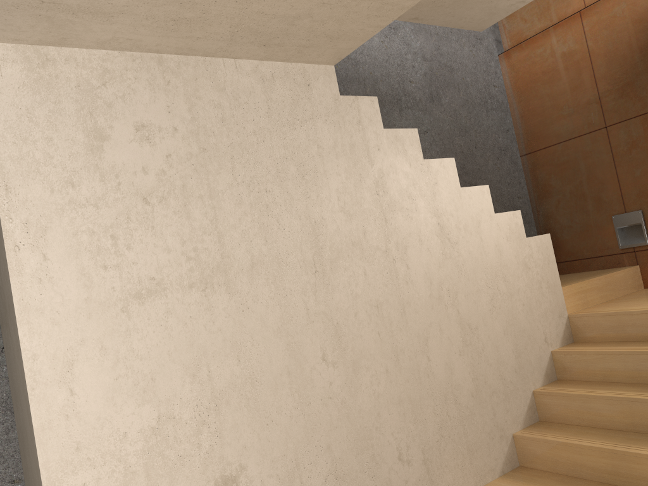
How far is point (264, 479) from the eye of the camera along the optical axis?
2.34m

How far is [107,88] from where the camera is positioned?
7.36 ft

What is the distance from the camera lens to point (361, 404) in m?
2.66

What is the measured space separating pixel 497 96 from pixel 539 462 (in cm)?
311

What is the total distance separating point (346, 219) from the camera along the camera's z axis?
2790 mm

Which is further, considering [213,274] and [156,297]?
[213,274]

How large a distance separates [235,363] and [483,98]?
11.4 feet

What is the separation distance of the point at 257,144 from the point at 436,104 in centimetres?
233

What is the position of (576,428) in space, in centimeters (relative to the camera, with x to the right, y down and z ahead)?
(139, 102, 309)

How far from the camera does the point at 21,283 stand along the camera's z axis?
1.97 meters

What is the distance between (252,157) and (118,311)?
2.94 feet

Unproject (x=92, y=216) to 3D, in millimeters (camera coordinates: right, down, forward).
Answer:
(-882, -102, 2135)

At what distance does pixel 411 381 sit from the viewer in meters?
2.85

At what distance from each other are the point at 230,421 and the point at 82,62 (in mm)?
1552

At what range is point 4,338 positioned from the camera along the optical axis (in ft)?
8.14

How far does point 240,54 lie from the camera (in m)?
2.55

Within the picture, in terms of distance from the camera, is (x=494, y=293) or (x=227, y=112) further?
(x=494, y=293)

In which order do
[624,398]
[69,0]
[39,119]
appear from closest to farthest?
[69,0] < [39,119] < [624,398]

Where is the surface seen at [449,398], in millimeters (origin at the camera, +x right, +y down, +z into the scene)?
(666, 823, 2973)

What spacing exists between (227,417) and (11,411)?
3.53 feet

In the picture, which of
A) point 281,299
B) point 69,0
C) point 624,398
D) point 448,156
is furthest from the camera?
point 448,156

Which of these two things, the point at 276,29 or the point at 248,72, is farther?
the point at 248,72

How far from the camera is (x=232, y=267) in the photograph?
2.41m
